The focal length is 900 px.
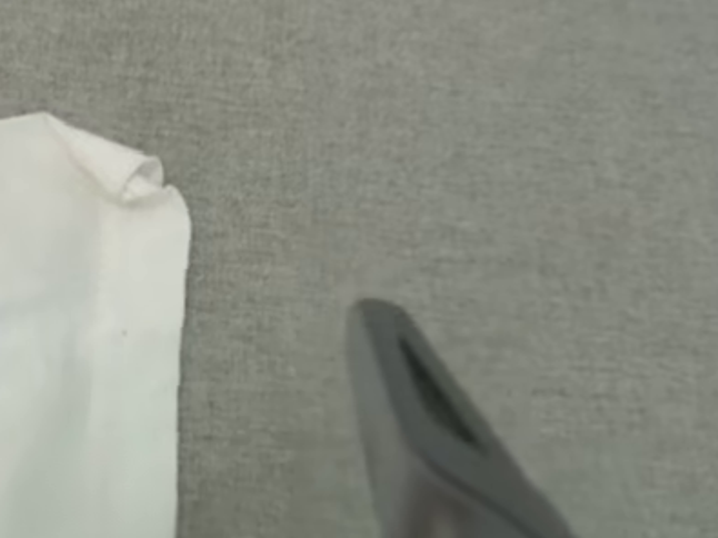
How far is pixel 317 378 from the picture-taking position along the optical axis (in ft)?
0.598

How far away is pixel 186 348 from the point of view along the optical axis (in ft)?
0.574

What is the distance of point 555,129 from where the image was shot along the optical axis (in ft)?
0.749

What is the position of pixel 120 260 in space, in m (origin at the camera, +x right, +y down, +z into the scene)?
(-0.048, -0.002, 0.174)

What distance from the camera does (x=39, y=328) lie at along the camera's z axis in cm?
16.1

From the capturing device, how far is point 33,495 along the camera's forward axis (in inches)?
5.94

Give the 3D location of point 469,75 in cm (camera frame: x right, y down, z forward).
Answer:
(2.6, -4.7, 22.7)

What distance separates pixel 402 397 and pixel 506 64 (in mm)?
156

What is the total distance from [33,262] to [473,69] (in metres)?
0.119

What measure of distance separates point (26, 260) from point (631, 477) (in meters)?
0.131

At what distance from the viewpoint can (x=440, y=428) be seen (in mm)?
90

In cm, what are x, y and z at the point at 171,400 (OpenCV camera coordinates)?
(-3.6, 2.5, 16.9)

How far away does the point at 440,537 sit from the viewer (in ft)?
0.277

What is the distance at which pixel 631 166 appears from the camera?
23.2 cm

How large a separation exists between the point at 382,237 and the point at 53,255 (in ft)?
0.236

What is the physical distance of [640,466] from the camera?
199mm

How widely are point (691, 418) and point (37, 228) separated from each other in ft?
0.471

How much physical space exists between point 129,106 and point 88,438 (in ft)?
0.248
